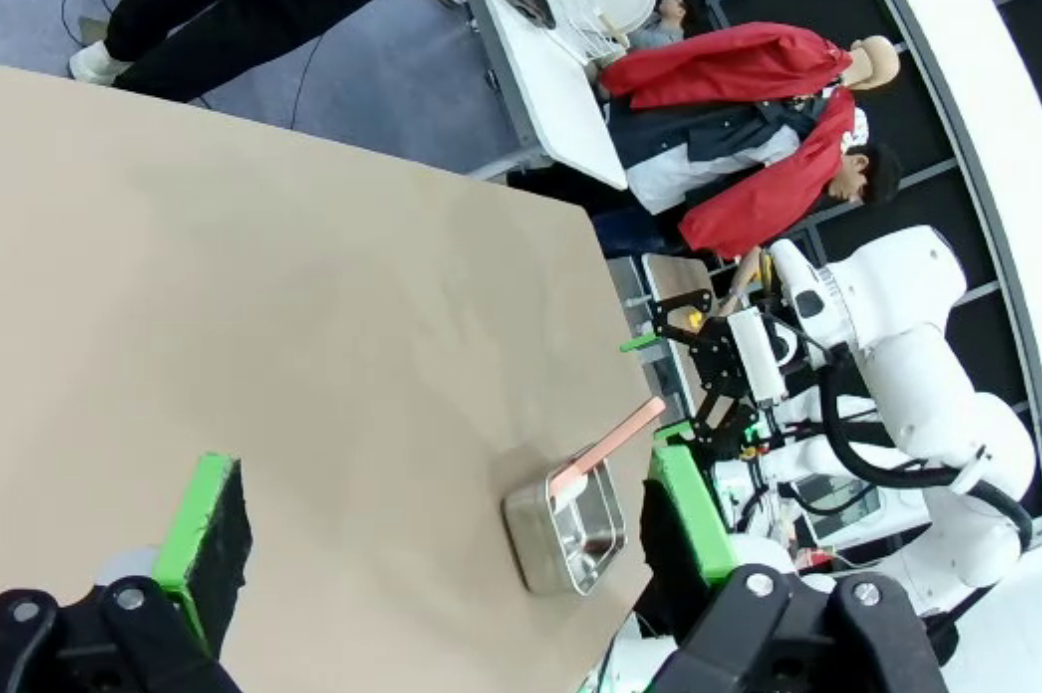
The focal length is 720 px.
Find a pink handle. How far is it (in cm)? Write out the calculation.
Location: (652, 407)
Edge pixels: (550, 491), (662, 401)
Size in pixels = sqrt((662 - 550)^2 + (491 - 401)^2) = 144 px
Real size ≈ 13.8 cm
Depth = focal length * real size / size in pixels = 720 * 13.8 / 144 = 69.0 cm
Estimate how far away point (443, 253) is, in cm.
75.1
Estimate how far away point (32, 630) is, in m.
0.084
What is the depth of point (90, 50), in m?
1.441
